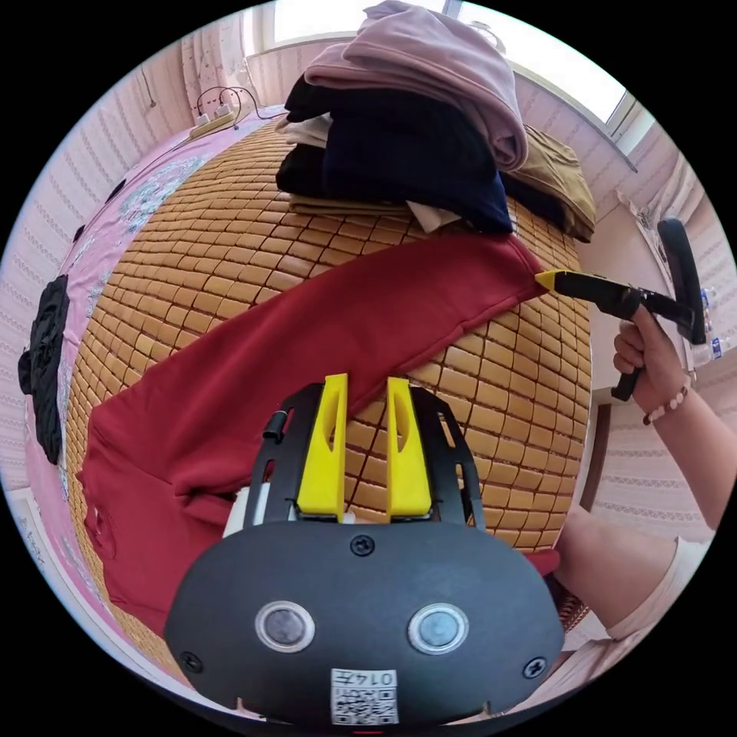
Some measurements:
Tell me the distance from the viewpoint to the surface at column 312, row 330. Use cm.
18.0 cm.

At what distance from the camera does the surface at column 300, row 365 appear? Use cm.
17.6 cm.

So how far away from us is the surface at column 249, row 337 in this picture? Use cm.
17.3 cm.

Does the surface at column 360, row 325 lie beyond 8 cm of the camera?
Yes.

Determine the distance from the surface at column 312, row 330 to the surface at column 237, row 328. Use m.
0.073 m.

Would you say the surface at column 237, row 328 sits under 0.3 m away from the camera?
Yes.

